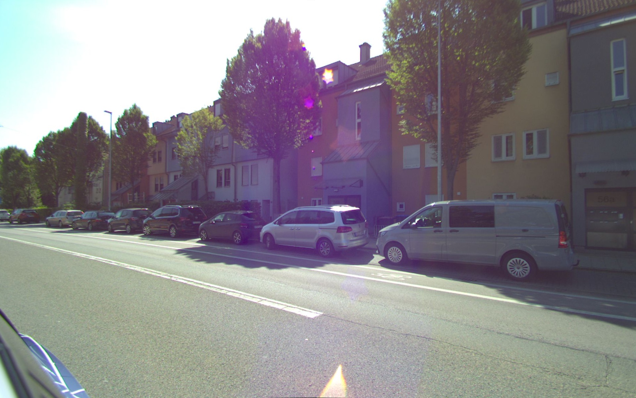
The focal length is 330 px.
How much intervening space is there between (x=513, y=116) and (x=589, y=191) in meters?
5.04

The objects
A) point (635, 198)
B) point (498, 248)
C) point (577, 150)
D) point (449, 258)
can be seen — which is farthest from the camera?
point (577, 150)

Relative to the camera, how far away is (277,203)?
2380 centimetres

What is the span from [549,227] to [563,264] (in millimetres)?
812

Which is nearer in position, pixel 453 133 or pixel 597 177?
pixel 597 177

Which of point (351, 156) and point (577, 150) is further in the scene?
point (351, 156)

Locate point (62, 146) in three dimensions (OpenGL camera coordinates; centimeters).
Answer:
(-2708, 544, -3575)

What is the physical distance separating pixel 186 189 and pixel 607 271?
26.6m

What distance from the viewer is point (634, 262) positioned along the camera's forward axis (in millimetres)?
8974

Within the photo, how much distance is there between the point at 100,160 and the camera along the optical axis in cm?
3700

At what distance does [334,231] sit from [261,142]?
9656mm

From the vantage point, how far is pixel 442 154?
1461 cm

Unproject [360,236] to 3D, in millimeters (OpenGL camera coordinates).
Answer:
(1594, -1277, -11158)

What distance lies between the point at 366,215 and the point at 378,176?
6.07 m

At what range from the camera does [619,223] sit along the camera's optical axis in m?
10.9

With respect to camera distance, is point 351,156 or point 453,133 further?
point 351,156

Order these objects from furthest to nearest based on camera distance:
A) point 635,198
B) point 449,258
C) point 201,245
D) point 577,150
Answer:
point 201,245 > point 577,150 > point 635,198 > point 449,258

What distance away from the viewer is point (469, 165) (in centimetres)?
1622

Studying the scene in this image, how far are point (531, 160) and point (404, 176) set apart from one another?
234 inches

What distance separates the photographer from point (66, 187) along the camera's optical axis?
4234cm

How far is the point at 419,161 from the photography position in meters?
17.9

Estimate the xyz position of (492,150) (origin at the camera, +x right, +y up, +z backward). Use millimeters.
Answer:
(8475, 2172, -15606)

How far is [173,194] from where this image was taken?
27.5 metres
